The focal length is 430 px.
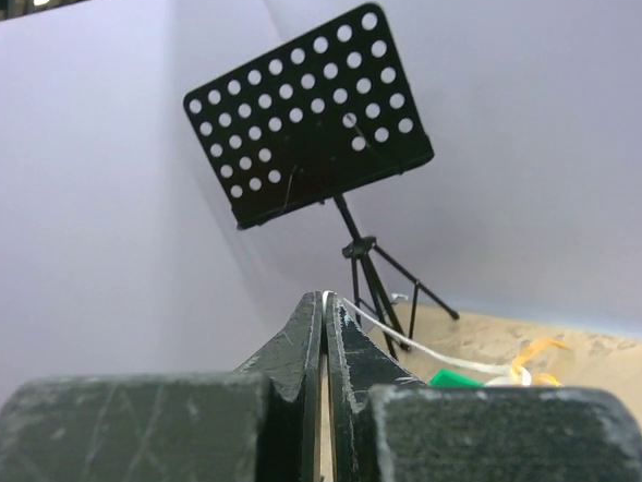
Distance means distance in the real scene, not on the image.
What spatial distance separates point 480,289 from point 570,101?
18.58 inches

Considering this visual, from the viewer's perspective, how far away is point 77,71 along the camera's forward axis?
0.778m

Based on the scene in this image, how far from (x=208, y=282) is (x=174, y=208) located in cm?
17.2

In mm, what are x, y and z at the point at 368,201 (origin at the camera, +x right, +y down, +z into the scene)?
(126, -104, 1129)

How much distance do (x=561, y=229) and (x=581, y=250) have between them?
0.051 m

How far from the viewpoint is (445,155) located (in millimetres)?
886

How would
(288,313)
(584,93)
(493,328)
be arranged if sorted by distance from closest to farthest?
(584,93), (493,328), (288,313)

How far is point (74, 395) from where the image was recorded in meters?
0.033

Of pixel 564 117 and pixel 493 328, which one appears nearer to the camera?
pixel 564 117

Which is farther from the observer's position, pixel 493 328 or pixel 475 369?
pixel 493 328

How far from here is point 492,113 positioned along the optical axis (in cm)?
77.0

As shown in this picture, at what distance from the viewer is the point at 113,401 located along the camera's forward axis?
0.032 m

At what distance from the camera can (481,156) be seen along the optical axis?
0.826 metres

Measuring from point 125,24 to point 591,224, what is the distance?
93.3cm

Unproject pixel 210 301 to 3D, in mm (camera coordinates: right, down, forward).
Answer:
(-238, 131, 929)

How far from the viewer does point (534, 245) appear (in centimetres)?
84.0

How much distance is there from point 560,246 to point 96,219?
871 millimetres

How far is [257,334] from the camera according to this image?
3.265 feet

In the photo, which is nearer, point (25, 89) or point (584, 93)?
point (584, 93)

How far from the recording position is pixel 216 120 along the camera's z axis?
797 millimetres

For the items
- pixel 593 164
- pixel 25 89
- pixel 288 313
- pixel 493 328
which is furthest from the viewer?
pixel 288 313

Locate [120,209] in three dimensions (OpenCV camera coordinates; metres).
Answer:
(-0.382, -0.059, 0.821)

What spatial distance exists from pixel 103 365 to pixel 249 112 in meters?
0.542
